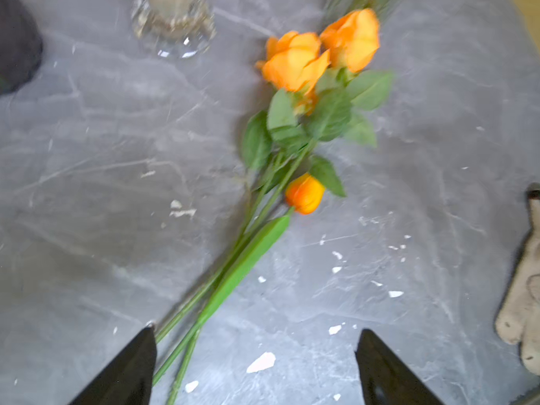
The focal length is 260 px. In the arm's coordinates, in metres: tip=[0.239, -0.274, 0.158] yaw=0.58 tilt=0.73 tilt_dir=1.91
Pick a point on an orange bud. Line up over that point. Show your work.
Orange bud: at (304, 194)
Going straight down, the gripper lands at: (218, 297)
Gap right in the image ≈ 0.081 m
Gap up in the image ≈ 0.088 m
Image right, in the arm's axes = (cos(yaw), sin(yaw)) = (cos(0.58), sin(0.58)) = (0.836, 0.548)
Image up, in the arm's axes = (-sin(yaw), cos(yaw)) = (-0.548, 0.836)
Move = gap right · image right + gap up · image up = 0.081 · (0.836, 0.548) + 0.088 · (-0.548, 0.836) = (0.019, 0.118) m
Goal = tip + move = (0.239, -0.274) + (0.019, 0.118) = (0.258, -0.156) m
Length of the move = √(0.019² + 0.118²) = 0.120 m
Already lined up (within 0.02 m)? 0.120 ≥ 0.02, so no
